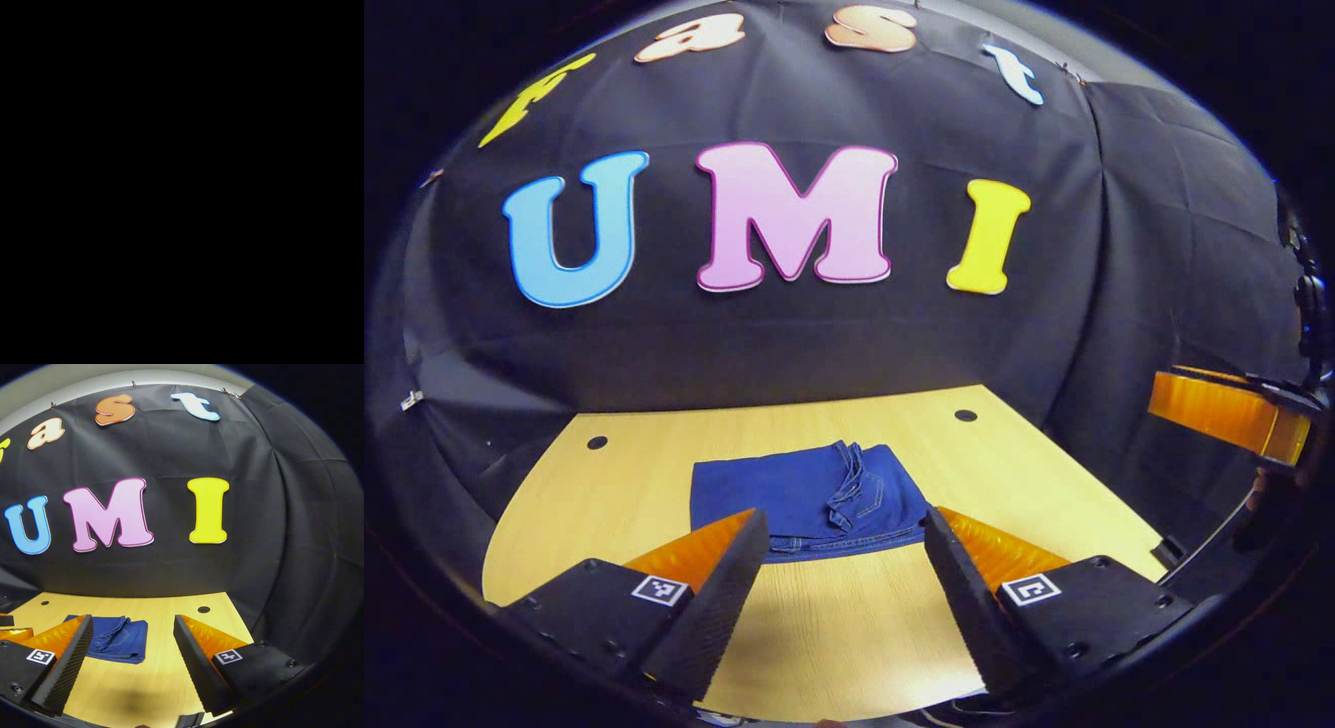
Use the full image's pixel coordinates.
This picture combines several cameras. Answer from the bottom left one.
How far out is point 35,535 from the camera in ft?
1.787

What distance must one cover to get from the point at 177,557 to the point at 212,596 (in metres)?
0.281

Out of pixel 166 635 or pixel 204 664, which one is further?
pixel 166 635

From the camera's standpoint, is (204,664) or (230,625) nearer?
(204,664)

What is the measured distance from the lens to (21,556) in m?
0.546

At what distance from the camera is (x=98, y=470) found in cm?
52.5

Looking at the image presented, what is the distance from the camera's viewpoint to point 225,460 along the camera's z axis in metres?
0.570

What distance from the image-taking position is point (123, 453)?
0.517 metres

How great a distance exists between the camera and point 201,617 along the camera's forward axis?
59.2cm

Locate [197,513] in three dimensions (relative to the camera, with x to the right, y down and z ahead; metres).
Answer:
(0.067, -0.145, 0.638)

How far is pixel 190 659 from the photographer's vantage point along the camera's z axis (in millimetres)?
89

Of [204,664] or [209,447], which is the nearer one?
[204,664]

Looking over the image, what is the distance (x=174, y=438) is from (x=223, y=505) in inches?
13.98

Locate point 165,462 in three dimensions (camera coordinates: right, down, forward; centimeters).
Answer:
(-3.9, -36.5, 55.2)

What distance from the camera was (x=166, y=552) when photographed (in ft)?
2.226

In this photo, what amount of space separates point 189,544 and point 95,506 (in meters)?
0.429

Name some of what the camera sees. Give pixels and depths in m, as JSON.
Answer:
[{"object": "black cloth wall", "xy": [126, 575], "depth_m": 0.700}]

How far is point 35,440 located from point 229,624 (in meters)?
1.299
